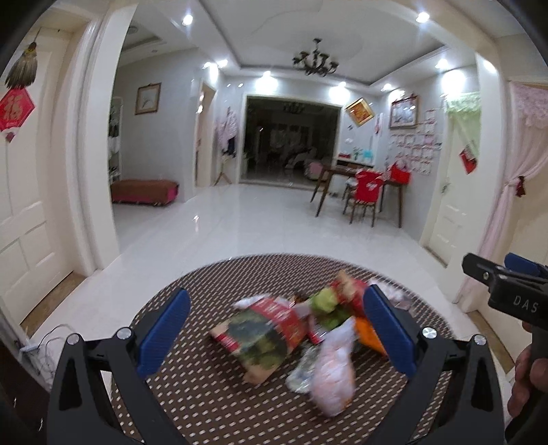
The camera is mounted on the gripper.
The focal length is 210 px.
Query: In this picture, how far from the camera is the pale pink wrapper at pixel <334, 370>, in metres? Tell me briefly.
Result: About 0.19 m.
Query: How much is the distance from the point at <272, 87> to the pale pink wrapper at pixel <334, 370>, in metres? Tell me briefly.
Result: About 4.89 m, straight-line.
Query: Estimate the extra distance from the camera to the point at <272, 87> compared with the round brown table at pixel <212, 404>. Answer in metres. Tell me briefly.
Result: Something like 3.68 m.
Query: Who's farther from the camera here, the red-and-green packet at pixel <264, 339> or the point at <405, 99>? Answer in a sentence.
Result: I'd go with the point at <405, 99>.
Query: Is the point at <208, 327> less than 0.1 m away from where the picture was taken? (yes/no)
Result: no
